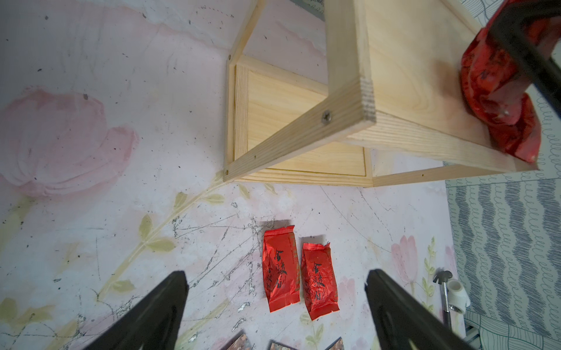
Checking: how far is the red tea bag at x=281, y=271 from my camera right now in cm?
27.5
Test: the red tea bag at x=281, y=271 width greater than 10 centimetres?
No.
